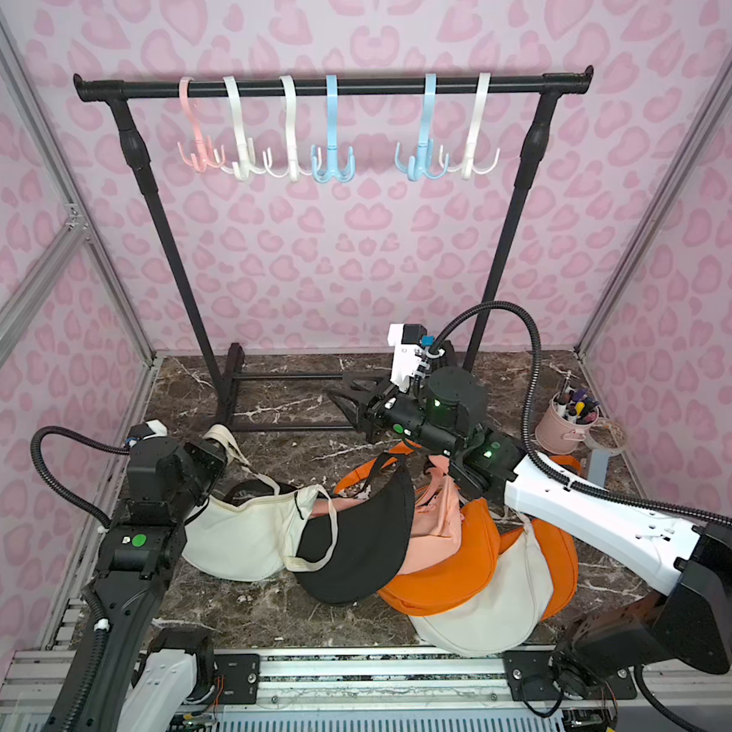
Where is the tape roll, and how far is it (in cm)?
(609, 435), 105.9 cm
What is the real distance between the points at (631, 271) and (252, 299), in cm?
89.6
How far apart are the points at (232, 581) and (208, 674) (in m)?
0.188
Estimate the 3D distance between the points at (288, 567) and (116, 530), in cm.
36.8
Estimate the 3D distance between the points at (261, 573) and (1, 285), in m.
0.668
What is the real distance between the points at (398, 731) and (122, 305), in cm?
104.3
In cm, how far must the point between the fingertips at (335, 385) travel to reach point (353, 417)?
6.2
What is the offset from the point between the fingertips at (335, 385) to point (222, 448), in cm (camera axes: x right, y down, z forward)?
-18.3, 10.2, 4.1
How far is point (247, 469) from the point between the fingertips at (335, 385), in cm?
21.6
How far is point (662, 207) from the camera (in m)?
0.930
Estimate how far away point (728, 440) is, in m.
0.822
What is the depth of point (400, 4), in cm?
72.4
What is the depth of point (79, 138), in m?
0.855
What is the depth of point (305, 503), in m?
0.822
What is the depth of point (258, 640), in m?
0.792
